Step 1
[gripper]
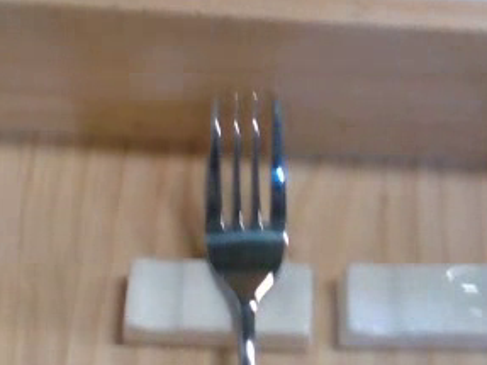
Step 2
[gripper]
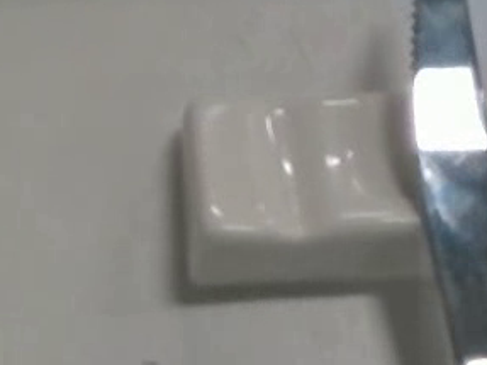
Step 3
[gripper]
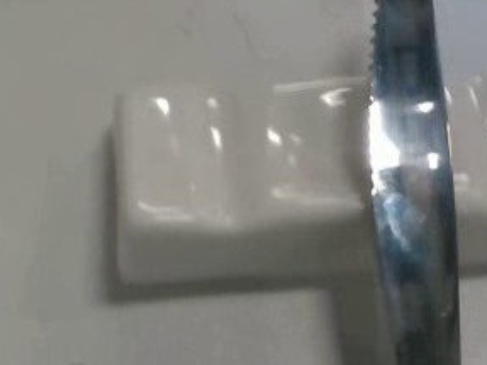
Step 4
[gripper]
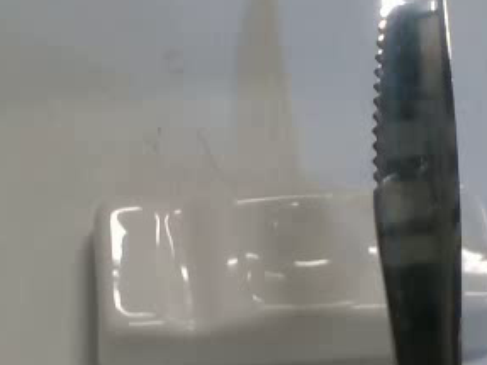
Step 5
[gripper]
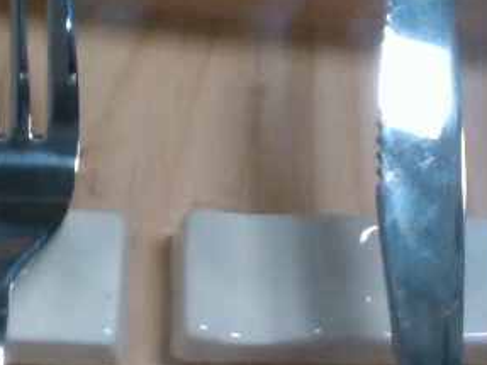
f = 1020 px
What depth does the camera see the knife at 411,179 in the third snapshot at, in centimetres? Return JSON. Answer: {"value_cm": 19.9}
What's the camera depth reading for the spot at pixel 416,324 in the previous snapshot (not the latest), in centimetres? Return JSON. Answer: {"value_cm": 17.9}
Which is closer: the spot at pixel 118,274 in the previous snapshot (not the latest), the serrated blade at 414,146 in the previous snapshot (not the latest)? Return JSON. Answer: {"value": "serrated blade at 414,146 in the previous snapshot (not the latest)"}
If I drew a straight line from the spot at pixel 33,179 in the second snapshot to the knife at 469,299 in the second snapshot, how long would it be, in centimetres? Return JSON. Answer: {"value_cm": 10.2}
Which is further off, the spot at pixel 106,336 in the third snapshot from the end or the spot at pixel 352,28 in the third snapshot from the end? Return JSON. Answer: {"value": "spot at pixel 352,28 in the third snapshot from the end"}
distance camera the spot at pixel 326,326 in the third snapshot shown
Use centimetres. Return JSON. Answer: {"value_cm": 21.2}
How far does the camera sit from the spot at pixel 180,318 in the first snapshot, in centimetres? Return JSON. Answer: {"value_cm": 39.6}
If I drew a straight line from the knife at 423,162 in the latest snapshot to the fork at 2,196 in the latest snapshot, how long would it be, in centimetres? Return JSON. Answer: {"value_cm": 9.0}
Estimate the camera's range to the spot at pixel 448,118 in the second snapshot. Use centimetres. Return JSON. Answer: {"value_cm": 23.0}
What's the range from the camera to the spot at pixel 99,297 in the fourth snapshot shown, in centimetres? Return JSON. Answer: {"value_cm": 24.3}
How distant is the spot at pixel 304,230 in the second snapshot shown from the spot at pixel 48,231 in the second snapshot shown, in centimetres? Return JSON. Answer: {"value_cm": 5.9}
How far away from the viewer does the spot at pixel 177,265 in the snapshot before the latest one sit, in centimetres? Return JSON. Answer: {"value_cm": 24.8}
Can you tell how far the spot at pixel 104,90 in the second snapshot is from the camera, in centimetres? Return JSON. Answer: {"value_cm": 25.3}
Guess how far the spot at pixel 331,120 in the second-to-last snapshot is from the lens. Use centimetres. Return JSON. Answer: {"value_cm": 30.1}
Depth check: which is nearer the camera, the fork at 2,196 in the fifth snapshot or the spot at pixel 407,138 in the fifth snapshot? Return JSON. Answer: {"value": "spot at pixel 407,138 in the fifth snapshot"}
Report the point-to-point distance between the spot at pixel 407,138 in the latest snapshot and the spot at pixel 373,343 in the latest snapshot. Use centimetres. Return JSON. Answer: {"value_cm": 6.0}
